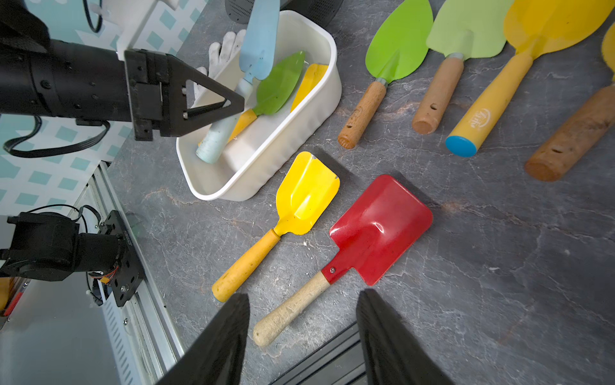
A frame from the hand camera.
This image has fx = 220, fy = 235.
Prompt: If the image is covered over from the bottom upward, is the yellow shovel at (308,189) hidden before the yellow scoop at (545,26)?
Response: yes

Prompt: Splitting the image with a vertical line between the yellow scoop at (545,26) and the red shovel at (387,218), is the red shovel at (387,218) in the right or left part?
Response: left

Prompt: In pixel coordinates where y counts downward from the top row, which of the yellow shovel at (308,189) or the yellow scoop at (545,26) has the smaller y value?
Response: the yellow scoop

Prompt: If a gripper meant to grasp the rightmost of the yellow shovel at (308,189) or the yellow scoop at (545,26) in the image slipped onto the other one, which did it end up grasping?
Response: the yellow shovel

